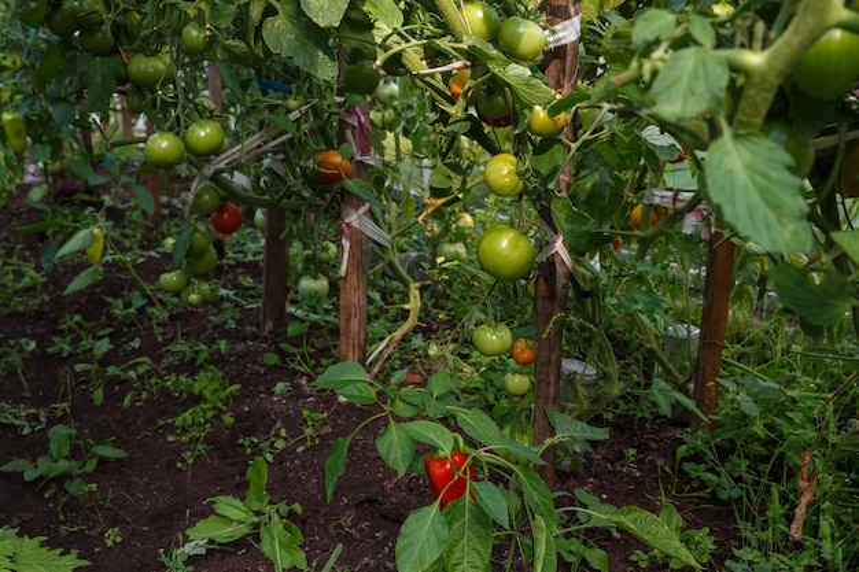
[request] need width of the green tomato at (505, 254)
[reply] Maybe 6.7 cm.
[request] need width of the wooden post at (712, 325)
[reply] Maybe 3.7 cm.
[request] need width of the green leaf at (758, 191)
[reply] Maybe 6.2 cm.
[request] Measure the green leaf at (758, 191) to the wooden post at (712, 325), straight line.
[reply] That's roughly 94.1 cm.
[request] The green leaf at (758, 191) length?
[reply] It's about 10.0 cm long.
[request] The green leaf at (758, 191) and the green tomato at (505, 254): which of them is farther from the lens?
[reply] The green tomato is further.
